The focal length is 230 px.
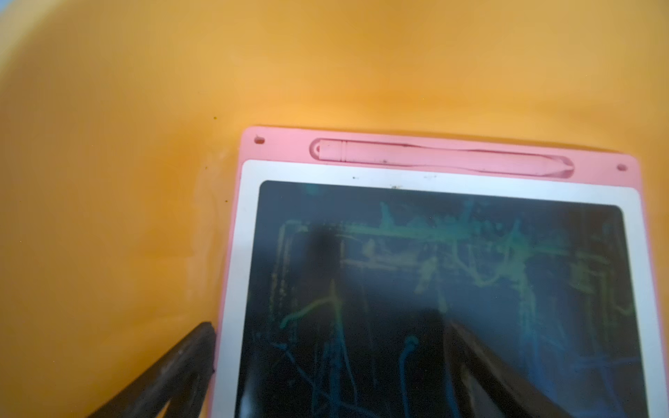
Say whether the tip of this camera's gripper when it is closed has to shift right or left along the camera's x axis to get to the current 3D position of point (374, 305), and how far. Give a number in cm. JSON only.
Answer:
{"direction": "right", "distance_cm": 1.7}

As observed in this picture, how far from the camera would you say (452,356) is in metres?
0.090

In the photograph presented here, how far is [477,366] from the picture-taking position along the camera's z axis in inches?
2.95

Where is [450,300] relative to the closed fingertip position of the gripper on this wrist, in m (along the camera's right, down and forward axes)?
(0.048, -0.014, 0.000)

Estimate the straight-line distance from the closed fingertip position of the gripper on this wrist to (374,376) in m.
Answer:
0.021

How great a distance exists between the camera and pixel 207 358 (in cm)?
9.0

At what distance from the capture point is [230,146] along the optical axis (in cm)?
10.5

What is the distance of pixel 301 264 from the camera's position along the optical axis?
0.097 metres

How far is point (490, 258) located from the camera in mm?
98

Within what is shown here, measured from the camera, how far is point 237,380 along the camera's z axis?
91 mm

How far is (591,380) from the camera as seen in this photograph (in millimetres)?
94

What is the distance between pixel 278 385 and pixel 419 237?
0.078 meters

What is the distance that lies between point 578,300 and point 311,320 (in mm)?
110

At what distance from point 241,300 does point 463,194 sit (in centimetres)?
10.1

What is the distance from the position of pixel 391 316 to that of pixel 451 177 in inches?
2.36

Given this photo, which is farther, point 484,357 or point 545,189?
point 545,189

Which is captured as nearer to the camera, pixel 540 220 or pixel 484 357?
pixel 484 357

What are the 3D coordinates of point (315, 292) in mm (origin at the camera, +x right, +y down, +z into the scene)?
(-7, 34, 95)

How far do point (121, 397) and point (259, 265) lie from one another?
0.161 ft

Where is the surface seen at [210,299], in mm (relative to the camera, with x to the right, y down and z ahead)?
(-51, 38, 100)

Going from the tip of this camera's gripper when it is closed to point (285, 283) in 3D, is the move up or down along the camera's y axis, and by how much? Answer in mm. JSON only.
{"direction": "up", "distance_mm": 20}

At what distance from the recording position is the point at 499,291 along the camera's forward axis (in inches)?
3.81

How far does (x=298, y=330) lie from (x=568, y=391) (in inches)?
4.35

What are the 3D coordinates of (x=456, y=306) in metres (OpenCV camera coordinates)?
(0.051, 0.039, 0.095)
